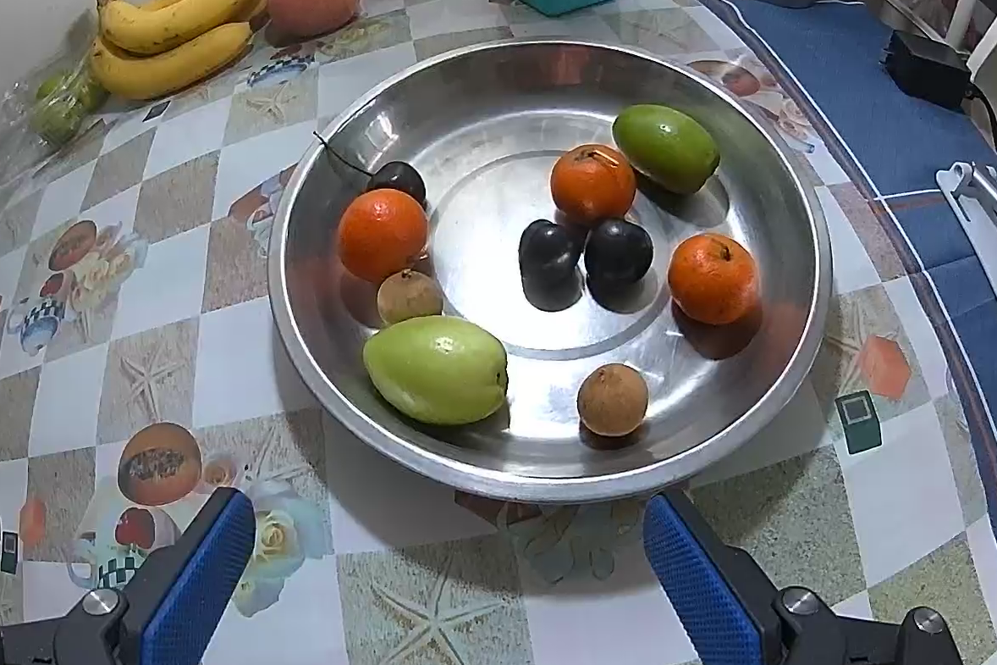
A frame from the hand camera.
Operator: At the same range, which of the steel bowl near [482, 119] or the big pale green fruit near [440, 370] would return more points to a depth camera?
Robot: The steel bowl
Operator: Would a positive result for the width of the big pale green fruit near [440, 370] minus the width of the steel bowl near [482, 119] indicate a calculation mistake?
Robot: Yes
